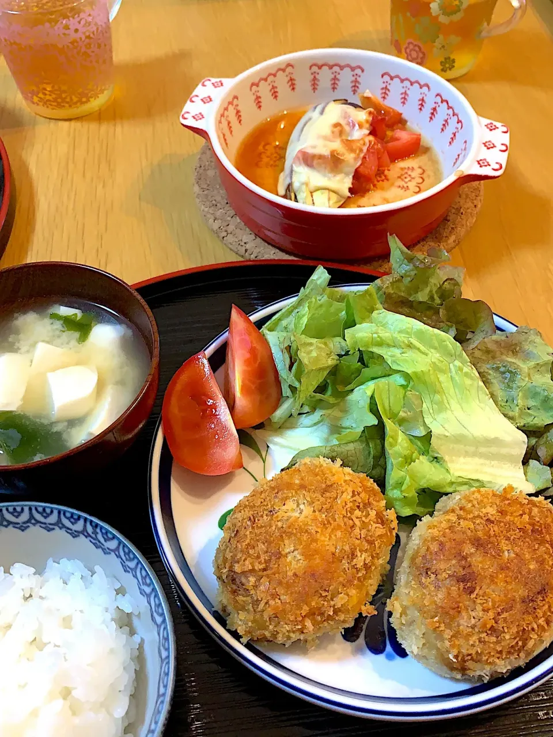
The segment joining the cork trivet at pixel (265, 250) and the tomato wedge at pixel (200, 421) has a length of 14.1 centimeters.
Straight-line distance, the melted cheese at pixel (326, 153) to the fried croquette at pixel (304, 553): 25.4 centimeters.
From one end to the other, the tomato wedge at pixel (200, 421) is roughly 5.8 centimeters.
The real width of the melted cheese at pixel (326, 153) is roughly 4.4 centimeters.
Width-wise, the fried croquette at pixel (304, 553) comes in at 7.7 centimeters.
